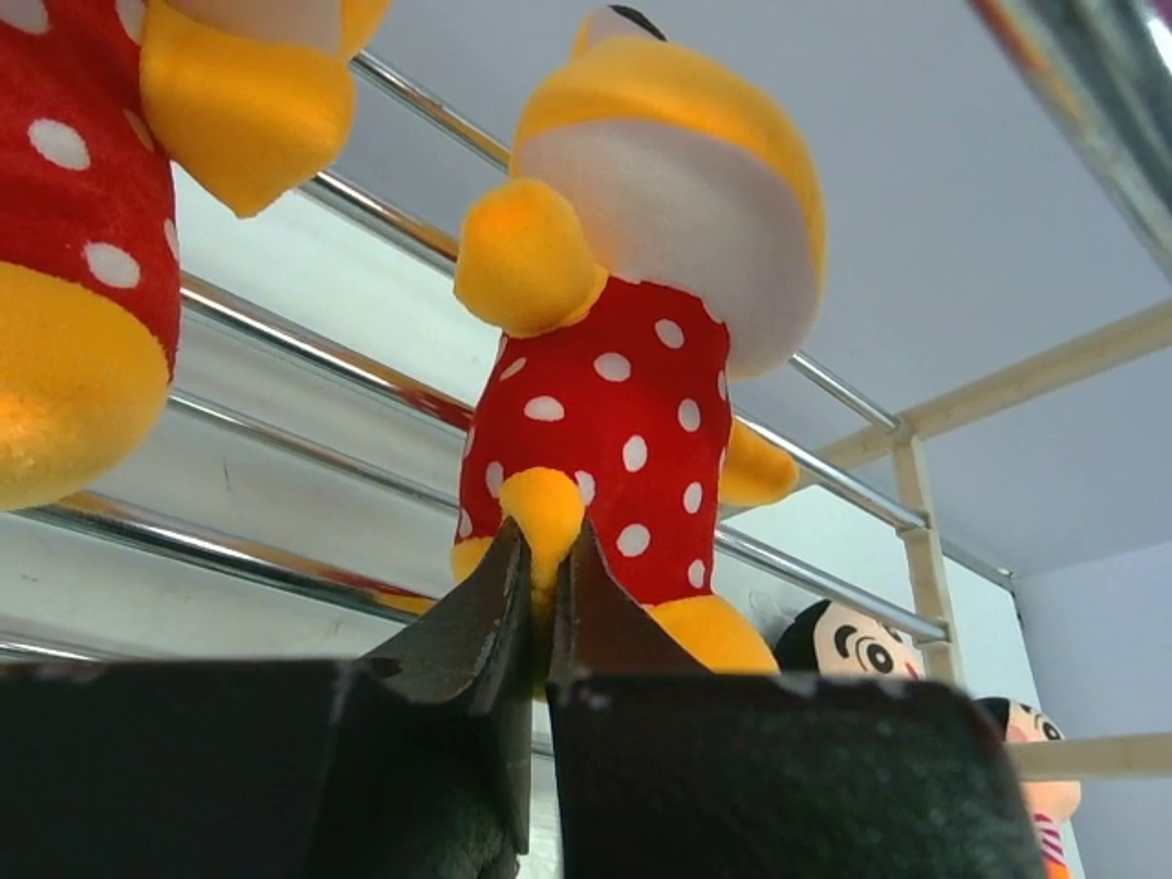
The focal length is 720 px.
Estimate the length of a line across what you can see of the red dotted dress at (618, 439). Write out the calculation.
Real span ≈ 6.2 cm
Edges: (473, 421), (722, 452)
Apparent span = √((722 − 473)² + (452 − 421)²) = 251 px
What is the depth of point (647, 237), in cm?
17.0
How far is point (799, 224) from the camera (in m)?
0.173
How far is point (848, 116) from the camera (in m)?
0.406
